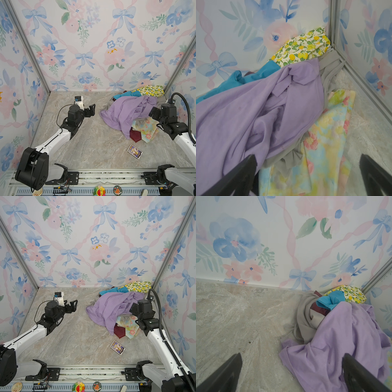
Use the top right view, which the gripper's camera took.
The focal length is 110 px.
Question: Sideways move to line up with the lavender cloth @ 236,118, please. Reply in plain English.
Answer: Taken left-right from the claw, the lavender cloth @ 236,118 is located 6.2 inches to the left.

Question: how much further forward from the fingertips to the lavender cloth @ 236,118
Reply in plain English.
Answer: The fingertips would draw level with the lavender cloth @ 236,118 after a forward move of 5.5 inches.

